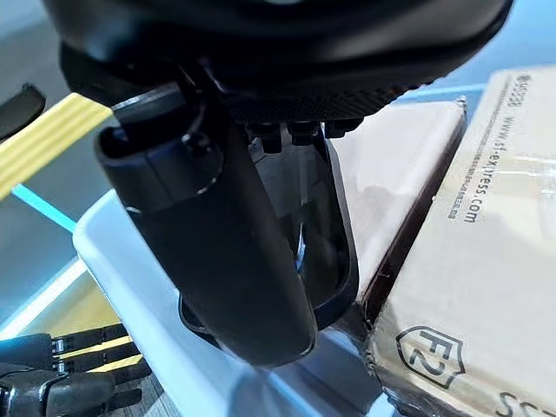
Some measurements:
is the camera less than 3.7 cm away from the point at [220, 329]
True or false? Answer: false
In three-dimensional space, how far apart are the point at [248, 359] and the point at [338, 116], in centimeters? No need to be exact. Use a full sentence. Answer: In the real scene, the point at [248, 359] and the point at [338, 116] are separated by 8 cm, point to point.
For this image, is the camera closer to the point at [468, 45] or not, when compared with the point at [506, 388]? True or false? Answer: true
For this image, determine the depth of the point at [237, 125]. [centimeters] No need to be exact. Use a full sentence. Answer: The picture puts the point at [237, 125] at a depth of 6 cm.
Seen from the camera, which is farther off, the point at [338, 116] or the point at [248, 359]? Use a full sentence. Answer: Measured from the camera, the farther of the point at [338, 116] and the point at [248, 359] is the point at [248, 359].
